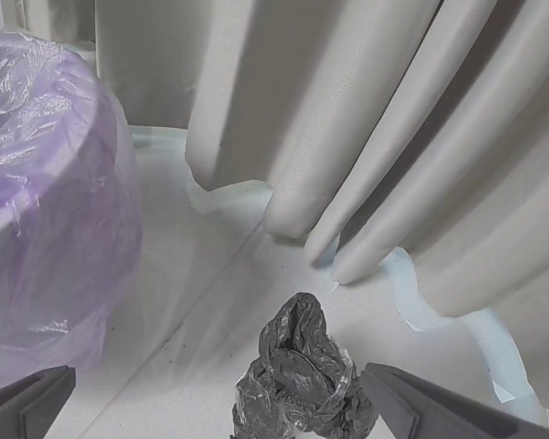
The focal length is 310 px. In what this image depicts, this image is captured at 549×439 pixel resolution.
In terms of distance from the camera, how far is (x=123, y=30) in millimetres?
336

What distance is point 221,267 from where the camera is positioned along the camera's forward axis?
1.237ft

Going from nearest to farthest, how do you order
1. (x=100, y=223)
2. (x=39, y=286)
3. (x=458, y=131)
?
(x=39, y=286) → (x=100, y=223) → (x=458, y=131)

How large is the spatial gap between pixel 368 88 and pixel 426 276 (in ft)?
0.964

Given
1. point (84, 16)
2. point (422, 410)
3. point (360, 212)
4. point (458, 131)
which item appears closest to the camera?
point (422, 410)

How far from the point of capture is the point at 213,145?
0.363 metres

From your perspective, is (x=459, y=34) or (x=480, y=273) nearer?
(x=459, y=34)

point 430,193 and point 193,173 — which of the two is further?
point 193,173

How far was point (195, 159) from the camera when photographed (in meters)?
0.403

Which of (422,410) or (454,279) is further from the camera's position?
(454,279)

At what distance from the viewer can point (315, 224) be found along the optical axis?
1.269ft

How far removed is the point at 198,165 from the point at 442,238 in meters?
0.349

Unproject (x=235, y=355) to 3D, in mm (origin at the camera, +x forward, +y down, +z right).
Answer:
(320, 148, -39)

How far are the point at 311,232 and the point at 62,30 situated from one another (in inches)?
27.77

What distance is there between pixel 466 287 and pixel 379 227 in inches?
6.66

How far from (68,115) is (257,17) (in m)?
0.201

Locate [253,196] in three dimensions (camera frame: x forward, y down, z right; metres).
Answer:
(0.462, -0.035, -0.030)

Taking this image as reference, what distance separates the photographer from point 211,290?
355 millimetres

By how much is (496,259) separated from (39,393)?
42.6cm

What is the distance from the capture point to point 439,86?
8.53 inches

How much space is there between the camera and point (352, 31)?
23.5cm

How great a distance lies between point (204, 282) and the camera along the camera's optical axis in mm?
358

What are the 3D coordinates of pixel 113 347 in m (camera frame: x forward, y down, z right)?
(0.281, 0.137, -0.164)
